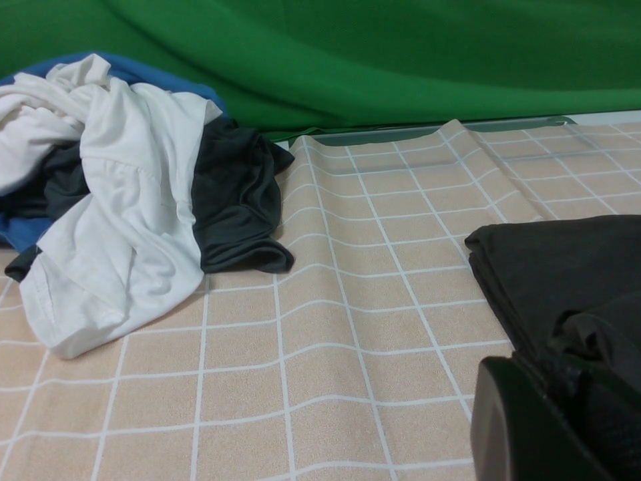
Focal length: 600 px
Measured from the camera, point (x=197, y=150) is 0.486 m away.
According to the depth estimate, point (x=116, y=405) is 0.332 m from the camera.
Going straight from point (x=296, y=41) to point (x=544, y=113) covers 0.278 m.
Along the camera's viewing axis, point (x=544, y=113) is 0.668 m out.
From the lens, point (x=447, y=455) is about 0.297 m away.
